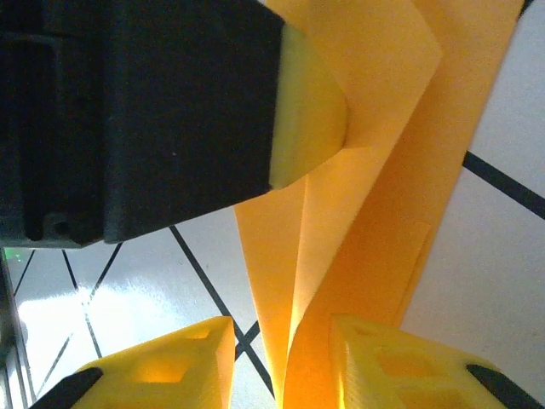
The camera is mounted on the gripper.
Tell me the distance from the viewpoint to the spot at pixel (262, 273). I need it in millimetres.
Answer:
130 mm
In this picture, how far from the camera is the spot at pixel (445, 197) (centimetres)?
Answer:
9.4 cm
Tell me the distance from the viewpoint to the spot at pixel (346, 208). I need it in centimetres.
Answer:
10.8 cm
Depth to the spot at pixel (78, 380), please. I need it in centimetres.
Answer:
6.1 cm
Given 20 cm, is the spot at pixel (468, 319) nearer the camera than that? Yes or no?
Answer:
Yes
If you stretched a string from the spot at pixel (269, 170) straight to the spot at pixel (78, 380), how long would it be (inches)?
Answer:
2.1 in
